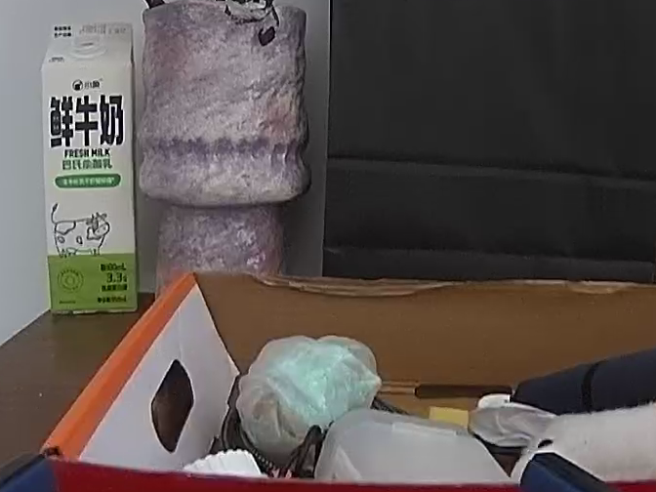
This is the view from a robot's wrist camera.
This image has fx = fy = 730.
At its longest, the box located at (87, 73) measures roughly 22.5 cm.
From the look of it, the black paper bag is 48.0 cm from the camera.
From the look of it, the box located at (87, 73) is 51.9 cm from the camera.
